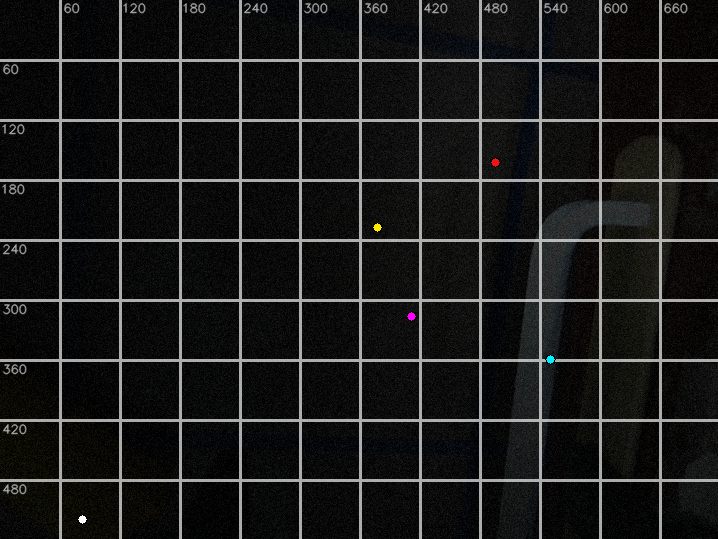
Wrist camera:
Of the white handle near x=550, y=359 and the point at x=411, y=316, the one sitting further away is the point at x=411, y=316.
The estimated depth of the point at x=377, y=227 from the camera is 12 inches.
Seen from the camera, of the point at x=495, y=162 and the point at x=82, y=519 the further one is the point at x=495, y=162.
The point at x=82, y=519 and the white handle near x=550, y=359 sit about 9 inches from each other.
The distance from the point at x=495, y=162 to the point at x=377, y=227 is 3 inches.
